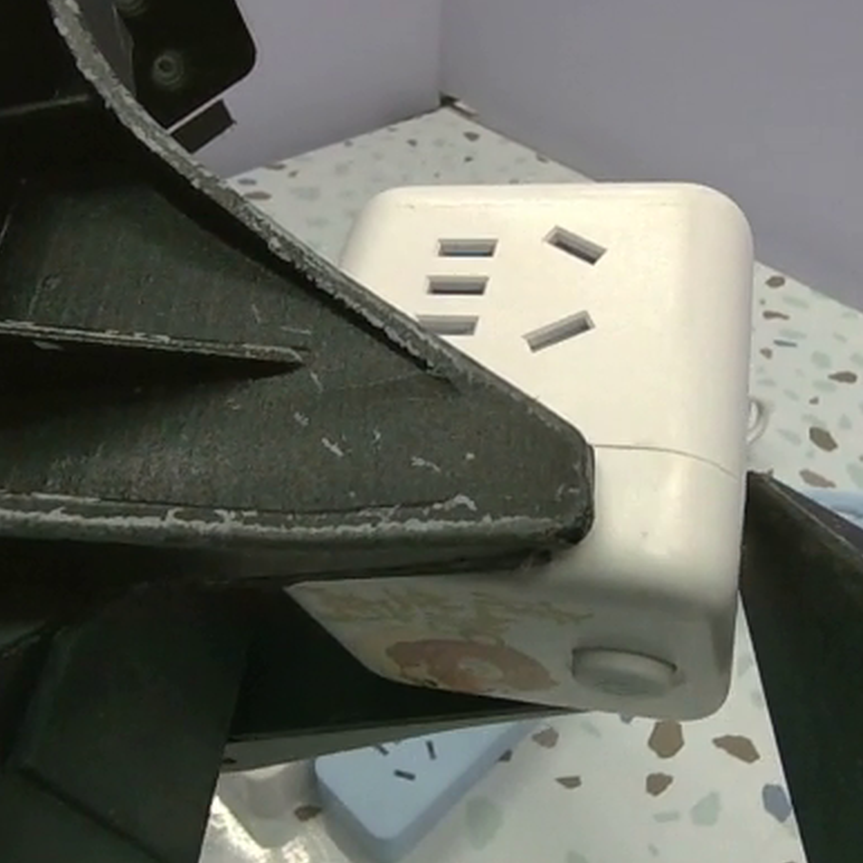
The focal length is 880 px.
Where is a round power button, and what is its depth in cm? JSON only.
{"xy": [609, 671], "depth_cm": 10.1}
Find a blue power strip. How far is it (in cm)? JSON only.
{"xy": [385, 794], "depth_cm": 32.0}
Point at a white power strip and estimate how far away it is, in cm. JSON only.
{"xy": [600, 296], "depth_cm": 10.6}
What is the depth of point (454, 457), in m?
0.088
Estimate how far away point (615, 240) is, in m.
0.111
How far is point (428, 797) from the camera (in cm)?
32.1
